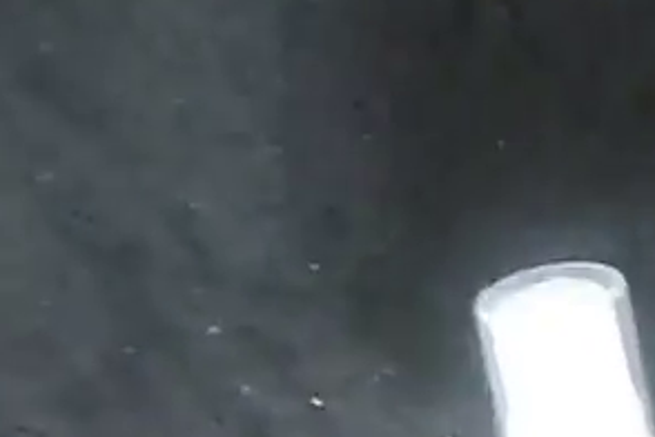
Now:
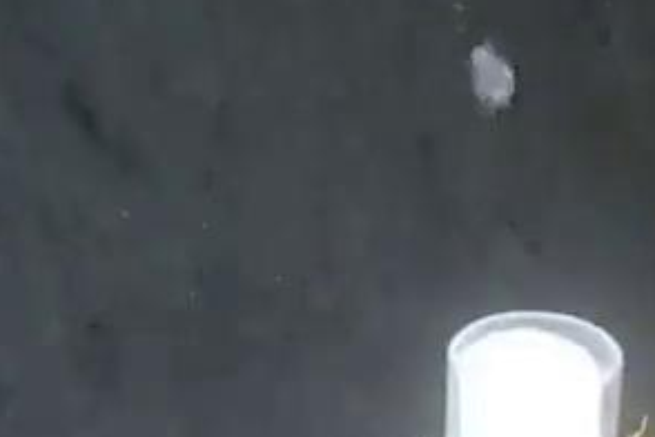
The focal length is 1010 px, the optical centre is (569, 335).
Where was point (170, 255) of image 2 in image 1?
[2, 227]
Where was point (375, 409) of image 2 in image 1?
[448, 416]
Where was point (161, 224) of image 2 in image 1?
out of view
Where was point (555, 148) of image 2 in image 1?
out of view
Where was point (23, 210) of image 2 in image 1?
out of view
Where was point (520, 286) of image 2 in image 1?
out of view
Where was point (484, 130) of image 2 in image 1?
out of view
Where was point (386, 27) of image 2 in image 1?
out of view
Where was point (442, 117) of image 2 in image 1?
out of view
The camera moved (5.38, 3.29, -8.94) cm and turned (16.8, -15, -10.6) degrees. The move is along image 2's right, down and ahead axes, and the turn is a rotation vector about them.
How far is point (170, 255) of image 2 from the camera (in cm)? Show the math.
Same point in image 1: (2, 227)
Lens distortion: small
With the camera's turn undone = (2, 227) rotated by (-16.8, 15, 10.6) degrees = (311, 451)
Disparity in y = 451 - 255 = 196 px
Pixels from centre = 451 - 335 = 116 px
Depth = (focal length * move down - pixels from centre * move ahead) / disparity = (1010 * 3.29 - 116 * (-8.94)) / 196 = (3322.9 - (-1037.04)) / 196 = 4359.94 / 196 = 22.2 cm
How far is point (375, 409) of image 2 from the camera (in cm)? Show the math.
Same point in image 1: (448, 416)
Lens distortion: small
With the camera's turn undone = (448, 416) rotated by (-16.8, 15, 10.6) degrees = (672, 730)
Disparity in y = 730 - 409 = 321 px
Pixels from centre = 730 - 335 = 395 px
Depth = (focal length * move down - pixels from centre * move ahead) / disparity = (1010 * 3.29 - 395 * (-8.94)) / 321 = (3322.9 - (-3531.3)) / 321 = 6854.2 / 321 = 21.4 cm
